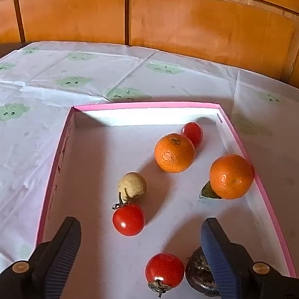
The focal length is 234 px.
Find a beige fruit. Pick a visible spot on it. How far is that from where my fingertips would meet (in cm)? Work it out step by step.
Where the fingertips would meet: pixel (139, 219), depth ≈ 13.1 cm
Beige fruit: pixel (132, 186), depth ≈ 19.6 cm
Forward = object depth − fingertip depth = 19.6 − 13.1 = 6.5 cm
Right of the fingertips ≈ -0.6 cm
Down from the fingertips ≈ -1.2 cm
Total distance = √(forward² + right² + down²) = √(6.5² + (-0.6)² + (-1.2)²) = 6.6 cm
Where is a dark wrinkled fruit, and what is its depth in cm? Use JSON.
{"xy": [197, 270], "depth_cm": 14.7}
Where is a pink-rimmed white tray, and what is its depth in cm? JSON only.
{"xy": [263, 194], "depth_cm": 18.5}
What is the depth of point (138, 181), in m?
0.199
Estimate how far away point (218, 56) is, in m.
0.461
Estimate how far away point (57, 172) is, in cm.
20.9
